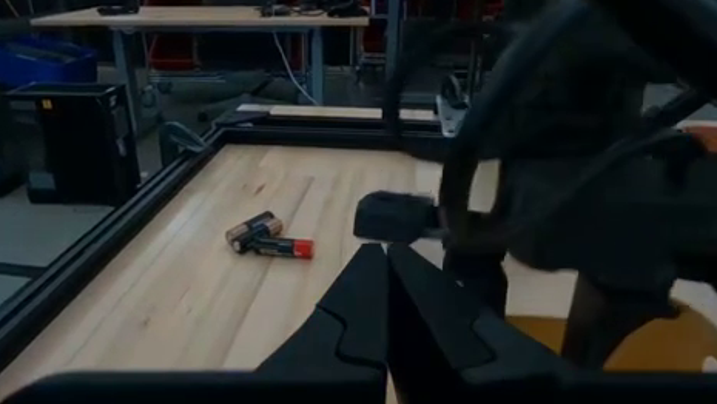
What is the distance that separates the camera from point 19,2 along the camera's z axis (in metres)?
3.443

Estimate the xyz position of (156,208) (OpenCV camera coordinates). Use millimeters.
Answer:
(-198, 7, 480)

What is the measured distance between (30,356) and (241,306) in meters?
0.135

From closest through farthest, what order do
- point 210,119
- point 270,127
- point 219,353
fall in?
point 219,353
point 270,127
point 210,119

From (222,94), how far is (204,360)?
3.425m

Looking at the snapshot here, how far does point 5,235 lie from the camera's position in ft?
6.662

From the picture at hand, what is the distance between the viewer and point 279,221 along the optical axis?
0.447 m

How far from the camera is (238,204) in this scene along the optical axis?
1.637 ft

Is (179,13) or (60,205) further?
(179,13)

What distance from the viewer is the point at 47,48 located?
300.6 centimetres

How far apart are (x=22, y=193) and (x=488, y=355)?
286.5 cm

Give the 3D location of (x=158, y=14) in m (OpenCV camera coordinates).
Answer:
(-1.166, -1.090, 2.795)

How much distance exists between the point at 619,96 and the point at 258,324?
26.5cm

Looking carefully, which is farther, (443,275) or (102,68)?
(102,68)

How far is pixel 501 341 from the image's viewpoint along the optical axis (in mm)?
66

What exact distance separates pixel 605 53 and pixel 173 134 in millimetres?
534

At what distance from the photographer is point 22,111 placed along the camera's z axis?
2160 millimetres

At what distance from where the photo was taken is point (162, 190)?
500 millimetres

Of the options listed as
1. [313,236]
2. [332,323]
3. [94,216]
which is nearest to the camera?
[332,323]

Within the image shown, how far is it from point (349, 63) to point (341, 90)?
0.271 m

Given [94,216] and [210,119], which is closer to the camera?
[94,216]

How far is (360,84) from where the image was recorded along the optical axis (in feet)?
11.931

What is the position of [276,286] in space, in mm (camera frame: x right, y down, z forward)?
(-62, 63, 380)
